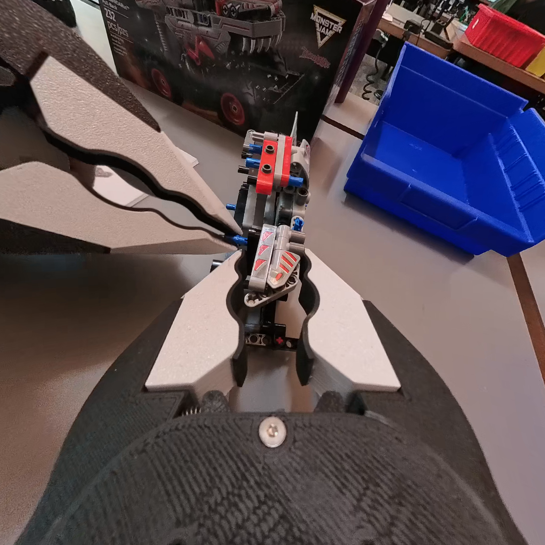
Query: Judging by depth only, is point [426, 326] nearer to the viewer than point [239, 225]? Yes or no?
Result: no
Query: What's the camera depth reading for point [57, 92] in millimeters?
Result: ~87 mm
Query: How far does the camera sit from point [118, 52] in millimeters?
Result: ~272 mm
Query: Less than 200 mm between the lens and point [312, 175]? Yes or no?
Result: no
